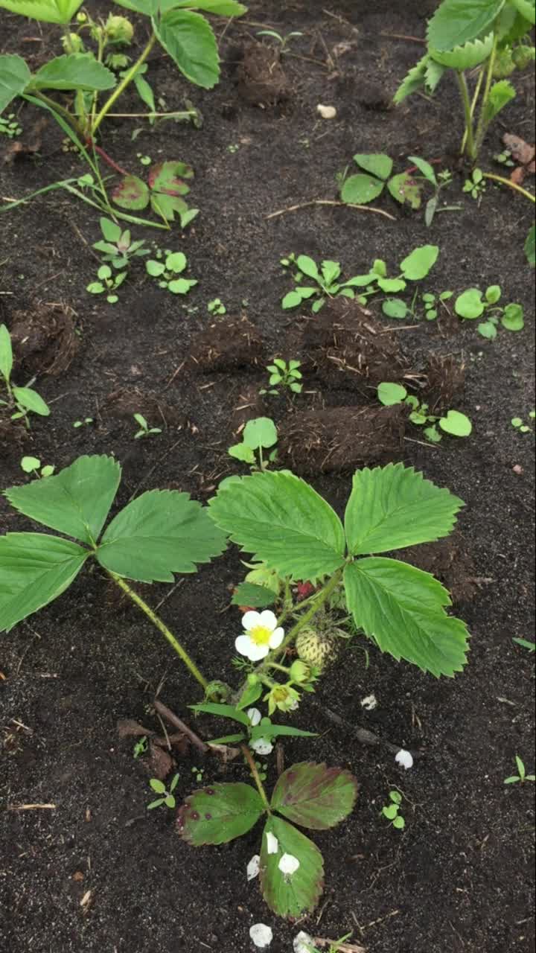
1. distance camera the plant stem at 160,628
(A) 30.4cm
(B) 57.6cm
(B) 57.6cm
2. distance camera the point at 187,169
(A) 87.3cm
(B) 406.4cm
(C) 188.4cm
(A) 87.3cm
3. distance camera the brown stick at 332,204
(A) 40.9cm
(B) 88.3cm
(B) 88.3cm
